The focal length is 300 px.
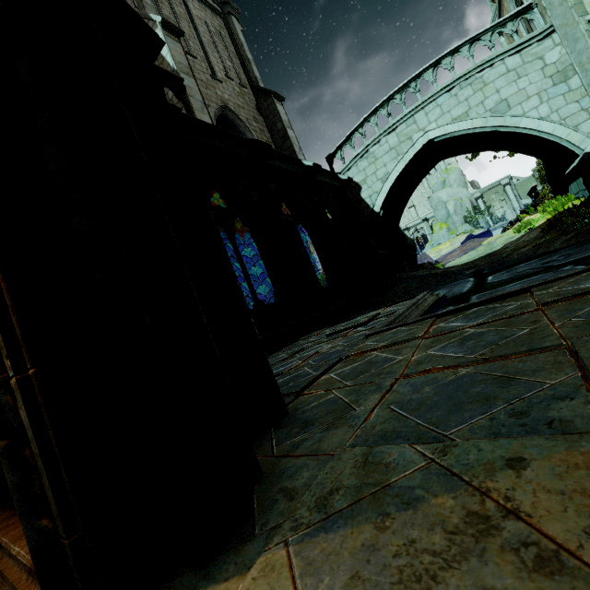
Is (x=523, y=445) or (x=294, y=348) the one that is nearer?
(x=523, y=445)

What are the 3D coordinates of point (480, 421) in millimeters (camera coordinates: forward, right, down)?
(1009, 635, 433)

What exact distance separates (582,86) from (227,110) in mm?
13794

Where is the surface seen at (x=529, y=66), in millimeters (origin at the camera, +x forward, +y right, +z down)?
(10383, 8258, -8030)

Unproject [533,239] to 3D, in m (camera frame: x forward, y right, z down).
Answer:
(10.36, 8.37, -1.96)

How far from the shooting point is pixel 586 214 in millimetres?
8430

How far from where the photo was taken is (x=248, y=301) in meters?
29.8

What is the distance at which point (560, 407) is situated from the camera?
919 millimetres

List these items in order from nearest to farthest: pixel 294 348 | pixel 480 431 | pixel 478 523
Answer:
pixel 478 523 < pixel 480 431 < pixel 294 348

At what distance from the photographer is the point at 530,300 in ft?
7.53

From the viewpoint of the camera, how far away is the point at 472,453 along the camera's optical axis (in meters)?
0.83

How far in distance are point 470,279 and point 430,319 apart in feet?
20.8

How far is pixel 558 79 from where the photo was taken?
1004cm

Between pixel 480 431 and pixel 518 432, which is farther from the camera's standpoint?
pixel 480 431

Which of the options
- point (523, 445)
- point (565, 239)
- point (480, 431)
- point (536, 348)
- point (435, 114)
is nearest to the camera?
point (523, 445)

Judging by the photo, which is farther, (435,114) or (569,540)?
(435,114)

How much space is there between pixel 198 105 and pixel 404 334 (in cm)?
1178

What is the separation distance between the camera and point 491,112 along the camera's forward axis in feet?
36.6

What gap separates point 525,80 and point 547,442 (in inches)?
578

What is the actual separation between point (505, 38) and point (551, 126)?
31.8 feet

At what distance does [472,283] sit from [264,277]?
15.3 metres

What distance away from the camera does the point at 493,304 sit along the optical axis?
8.79 ft

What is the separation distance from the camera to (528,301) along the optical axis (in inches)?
90.1
